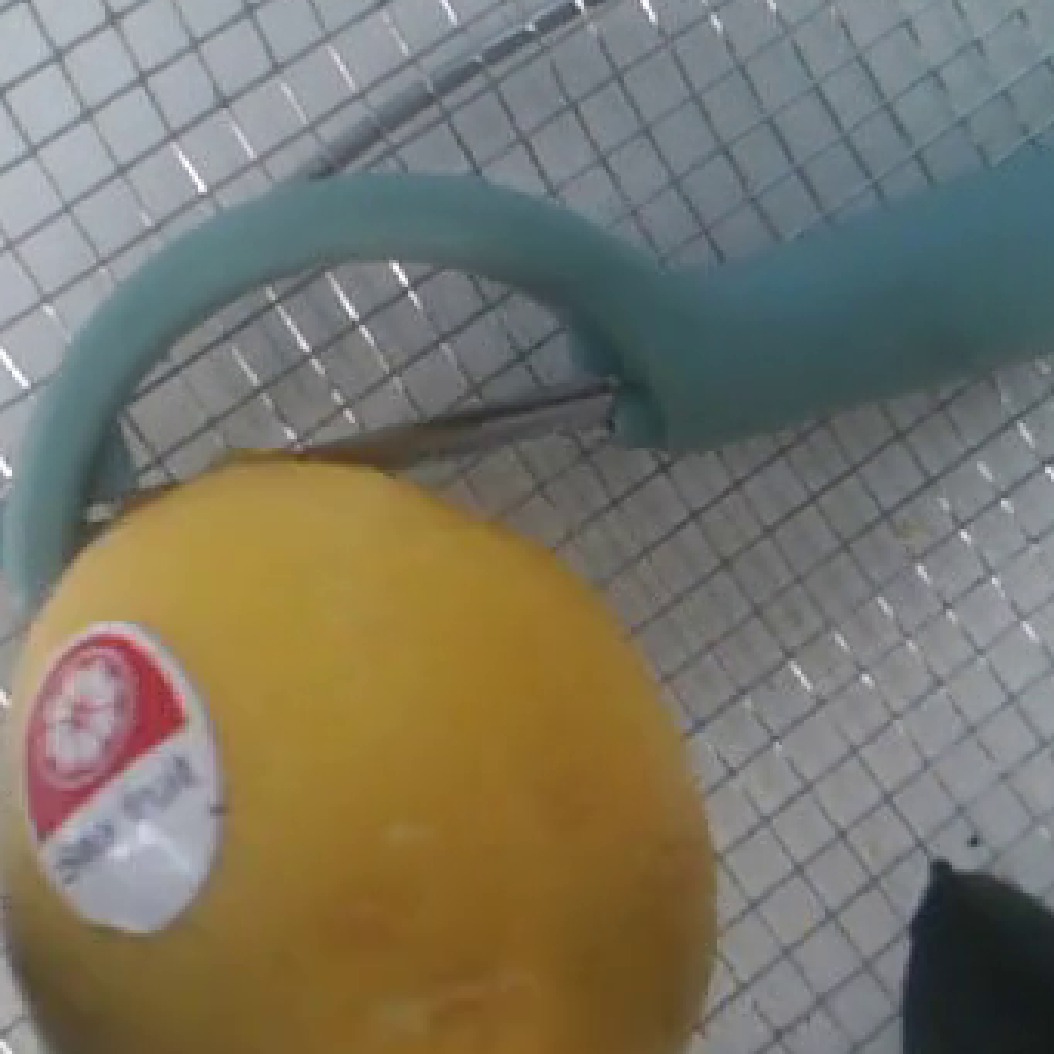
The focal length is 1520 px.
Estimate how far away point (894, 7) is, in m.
0.165
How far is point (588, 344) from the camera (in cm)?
15.0
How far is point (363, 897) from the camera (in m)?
0.100
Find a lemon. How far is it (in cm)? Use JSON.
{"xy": [363, 870], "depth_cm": 10.0}
